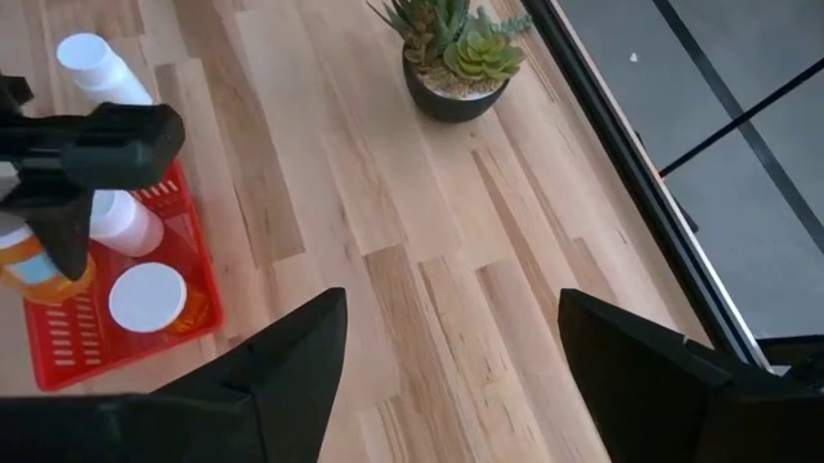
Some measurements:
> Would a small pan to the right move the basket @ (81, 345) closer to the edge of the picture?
Yes
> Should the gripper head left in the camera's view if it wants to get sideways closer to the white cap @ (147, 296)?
Yes
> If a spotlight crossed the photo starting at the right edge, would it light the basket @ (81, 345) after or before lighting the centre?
After
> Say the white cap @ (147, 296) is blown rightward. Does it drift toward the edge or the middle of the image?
The middle
